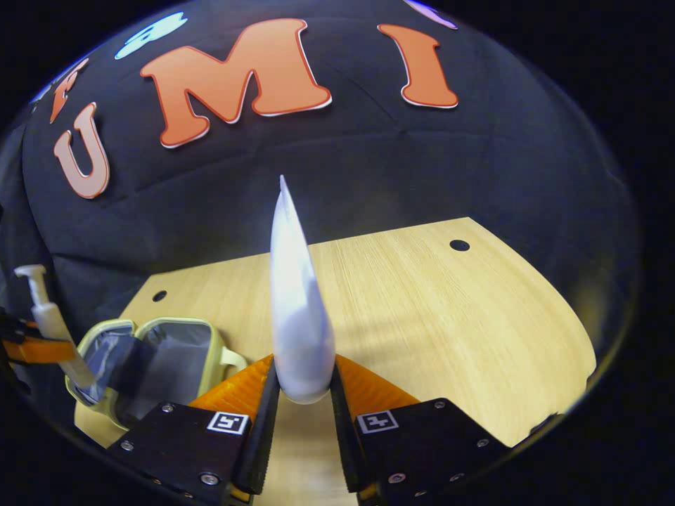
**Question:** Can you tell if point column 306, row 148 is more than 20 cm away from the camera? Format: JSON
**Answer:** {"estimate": true}

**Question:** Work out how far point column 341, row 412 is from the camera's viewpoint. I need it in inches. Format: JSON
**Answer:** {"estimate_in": 3.0}

